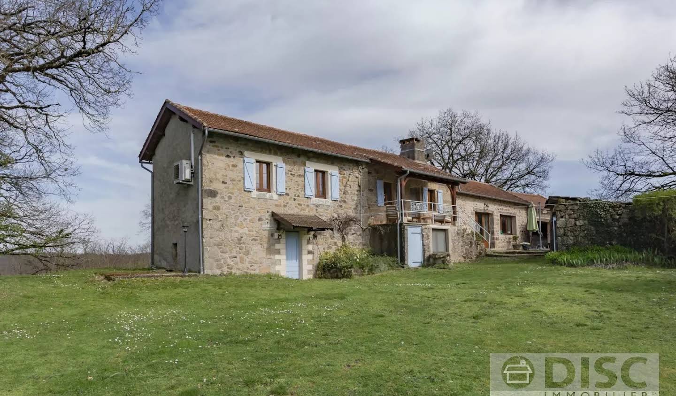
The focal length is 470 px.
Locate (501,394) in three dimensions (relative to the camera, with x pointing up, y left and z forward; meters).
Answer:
(-2.05, -1.70, 4.93)

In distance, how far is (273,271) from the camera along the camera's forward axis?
16.1 m

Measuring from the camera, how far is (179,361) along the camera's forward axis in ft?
20.4

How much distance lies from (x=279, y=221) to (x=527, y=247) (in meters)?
16.3

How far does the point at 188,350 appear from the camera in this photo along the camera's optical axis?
670cm

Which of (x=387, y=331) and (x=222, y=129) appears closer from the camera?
(x=387, y=331)

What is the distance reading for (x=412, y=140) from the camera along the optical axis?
2612 centimetres

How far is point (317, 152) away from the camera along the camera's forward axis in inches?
714

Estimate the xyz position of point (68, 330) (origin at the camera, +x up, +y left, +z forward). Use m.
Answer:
(-2.23, 4.56, 7.98)

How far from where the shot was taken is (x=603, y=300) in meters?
10.1

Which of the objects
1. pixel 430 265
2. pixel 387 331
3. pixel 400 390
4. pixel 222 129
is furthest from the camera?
pixel 430 265

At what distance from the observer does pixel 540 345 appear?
6754 millimetres

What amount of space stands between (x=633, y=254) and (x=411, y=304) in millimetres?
11043

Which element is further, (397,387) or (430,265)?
(430,265)

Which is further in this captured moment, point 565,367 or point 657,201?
point 657,201

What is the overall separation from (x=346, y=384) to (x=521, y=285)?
344 inches

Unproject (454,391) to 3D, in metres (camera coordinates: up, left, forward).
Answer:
(-2.02, -1.22, 4.96)

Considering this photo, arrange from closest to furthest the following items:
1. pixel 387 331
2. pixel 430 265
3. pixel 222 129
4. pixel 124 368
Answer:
pixel 124 368, pixel 387 331, pixel 222 129, pixel 430 265

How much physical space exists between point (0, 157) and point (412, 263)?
14.2 metres

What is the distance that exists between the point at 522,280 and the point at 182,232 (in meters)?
10.8

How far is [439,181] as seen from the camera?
22.7 meters

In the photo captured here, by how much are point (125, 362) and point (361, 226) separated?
550 inches

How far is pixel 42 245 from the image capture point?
11.7 meters
